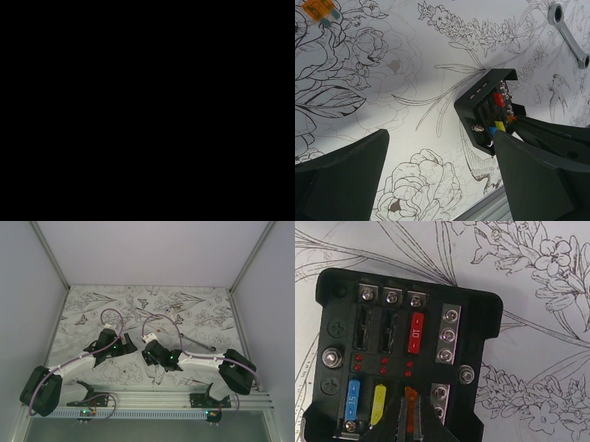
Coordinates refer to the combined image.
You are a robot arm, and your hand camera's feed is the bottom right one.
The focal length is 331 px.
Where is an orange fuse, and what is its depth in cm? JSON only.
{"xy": [410, 397], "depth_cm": 13.8}
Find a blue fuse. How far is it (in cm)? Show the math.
Pixel: (353, 399)
Edges: (350, 420), (354, 379)
Size in pixels = sqrt((354 - 350)**2 + (420 - 379)**2) = 41 px
Physical size ~ 2.0 cm
Depth = focal length * physical size / size in pixels = 331 * 2.0 / 41 = 16.1 cm
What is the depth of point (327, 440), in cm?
16.1
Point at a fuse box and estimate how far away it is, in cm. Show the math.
Pixel: (403, 363)
Edges: (316, 356), (479, 373)
Size in pixels = sqrt((479 - 316)**2 + (373 - 356)**2) = 164 px
Physical size ~ 8.6 cm
Depth = focal length * physical size / size in pixels = 331 * 8.6 / 164 = 17.4 cm
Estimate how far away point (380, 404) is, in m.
0.158
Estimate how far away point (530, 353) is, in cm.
19.7
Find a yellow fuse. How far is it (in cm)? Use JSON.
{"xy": [379, 403], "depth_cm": 15.8}
